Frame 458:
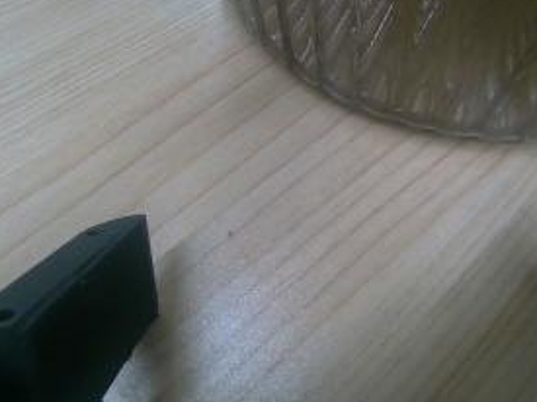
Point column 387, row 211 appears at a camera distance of 10.5 centimetres.
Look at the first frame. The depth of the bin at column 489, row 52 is 8.1 centimetres.
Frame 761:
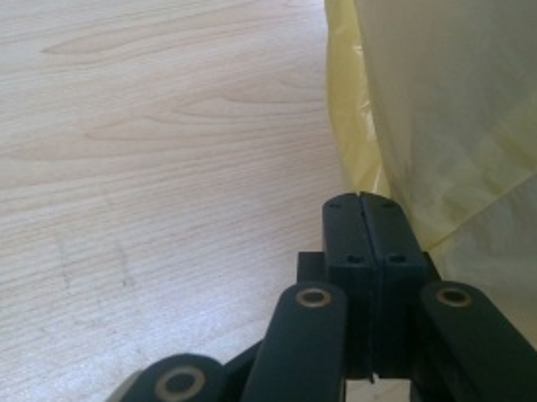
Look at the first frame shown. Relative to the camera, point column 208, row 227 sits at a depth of 10.8 centimetres.
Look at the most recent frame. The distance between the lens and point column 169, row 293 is 16.5 centimetres.
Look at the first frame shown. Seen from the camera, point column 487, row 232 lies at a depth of 10.0 centimetres.
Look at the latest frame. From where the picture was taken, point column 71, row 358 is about 15.5 centimetres away.
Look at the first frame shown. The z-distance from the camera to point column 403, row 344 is 9.1 centimetres.
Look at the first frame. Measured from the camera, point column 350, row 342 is 9.2 centimetres away.
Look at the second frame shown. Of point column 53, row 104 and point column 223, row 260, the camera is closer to point column 223, row 260.
